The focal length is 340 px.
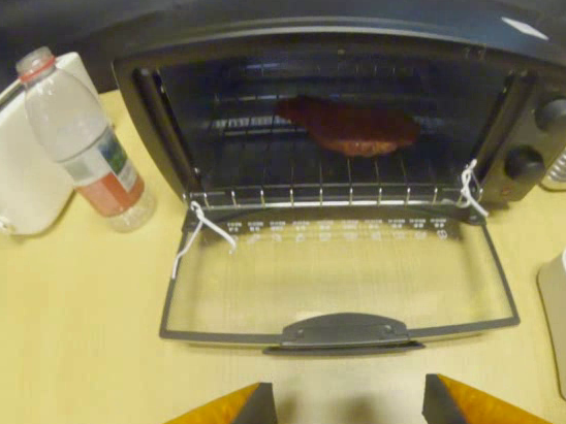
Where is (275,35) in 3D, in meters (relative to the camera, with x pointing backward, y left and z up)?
(-0.160, 0.009, 0.111)

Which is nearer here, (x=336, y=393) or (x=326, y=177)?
(x=336, y=393)

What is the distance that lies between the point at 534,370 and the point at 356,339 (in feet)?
0.552

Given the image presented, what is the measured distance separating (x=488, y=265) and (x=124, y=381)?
344 millimetres

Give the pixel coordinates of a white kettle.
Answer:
(2,166)

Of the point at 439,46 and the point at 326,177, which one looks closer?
the point at 439,46

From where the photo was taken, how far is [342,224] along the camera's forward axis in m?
0.297

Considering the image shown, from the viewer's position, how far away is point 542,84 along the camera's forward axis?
0.154 meters

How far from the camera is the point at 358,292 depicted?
0.254 meters

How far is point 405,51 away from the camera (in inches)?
6.30

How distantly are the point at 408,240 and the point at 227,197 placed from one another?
0.167 metres

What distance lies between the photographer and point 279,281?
269 millimetres

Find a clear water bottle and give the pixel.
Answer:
(85, 140)

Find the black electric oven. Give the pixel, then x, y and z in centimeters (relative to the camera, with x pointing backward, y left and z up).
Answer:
[544, 84], at (-15.4, -16.8, 10.5)

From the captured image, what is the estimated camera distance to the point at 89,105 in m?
0.222

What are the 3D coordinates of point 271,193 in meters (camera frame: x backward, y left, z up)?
(-0.288, 0.011, 0.018)

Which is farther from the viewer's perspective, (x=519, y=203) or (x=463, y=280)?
(x=519, y=203)

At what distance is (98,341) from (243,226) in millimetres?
189

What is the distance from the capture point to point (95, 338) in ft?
0.837

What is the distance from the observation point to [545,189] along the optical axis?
11.92 inches
